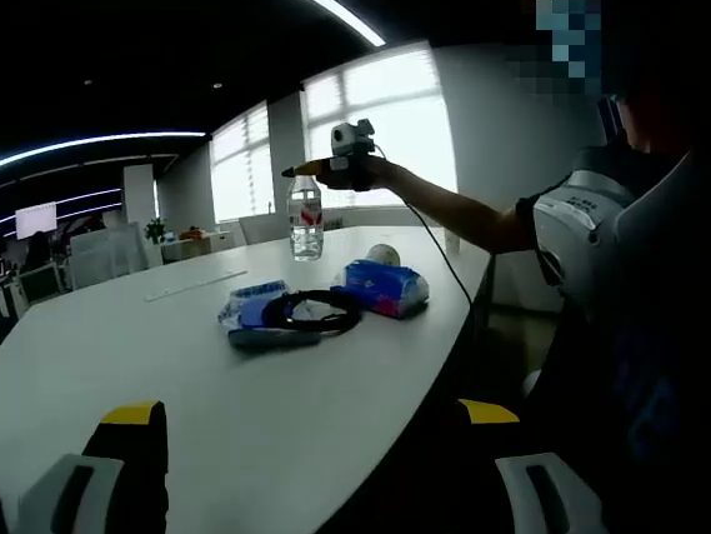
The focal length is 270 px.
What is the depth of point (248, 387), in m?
0.22
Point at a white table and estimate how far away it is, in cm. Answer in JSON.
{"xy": [170, 378], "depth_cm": 23.2}
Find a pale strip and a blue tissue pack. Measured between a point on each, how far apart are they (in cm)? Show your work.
Pale strip: at (189, 287), depth ≈ 60.8 cm
Blue tissue pack: at (384, 288), depth ≈ 36.6 cm
Difference across the image ≈ 41.6 cm
Depth difference = 60.8 − 36.6 = 24.2 cm
Straight-line distance = √(difference across the image² + depth difference²) = √(41.6² + 24.2²) = 48.1 cm
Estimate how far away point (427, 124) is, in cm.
203.8
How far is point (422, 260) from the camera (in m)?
0.68
